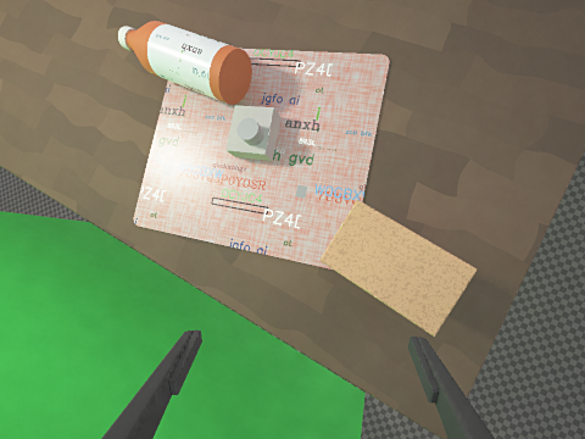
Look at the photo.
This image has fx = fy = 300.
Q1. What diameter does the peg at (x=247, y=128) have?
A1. 1.1 inches.

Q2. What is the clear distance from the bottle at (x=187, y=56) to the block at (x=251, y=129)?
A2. 0.4 inches.

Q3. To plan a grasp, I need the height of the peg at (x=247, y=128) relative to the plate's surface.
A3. 0.8 inches.

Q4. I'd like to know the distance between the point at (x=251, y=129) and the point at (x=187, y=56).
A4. 4.9 inches.

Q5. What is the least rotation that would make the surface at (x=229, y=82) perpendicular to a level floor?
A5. 0°.

